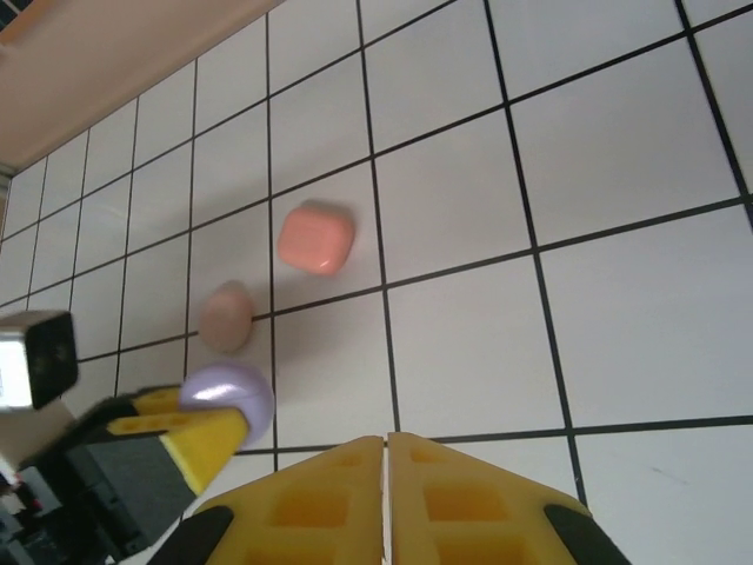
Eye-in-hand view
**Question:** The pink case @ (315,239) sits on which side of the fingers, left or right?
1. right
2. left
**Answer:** 2

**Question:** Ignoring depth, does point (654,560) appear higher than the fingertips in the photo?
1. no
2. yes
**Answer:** 1

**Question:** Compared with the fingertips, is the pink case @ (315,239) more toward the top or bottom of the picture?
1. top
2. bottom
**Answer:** 1

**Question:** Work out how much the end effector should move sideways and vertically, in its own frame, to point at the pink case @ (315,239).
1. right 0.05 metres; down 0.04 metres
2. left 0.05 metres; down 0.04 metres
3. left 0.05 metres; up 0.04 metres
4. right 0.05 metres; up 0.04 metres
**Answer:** 2

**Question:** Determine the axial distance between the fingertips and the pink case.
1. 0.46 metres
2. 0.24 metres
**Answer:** 2

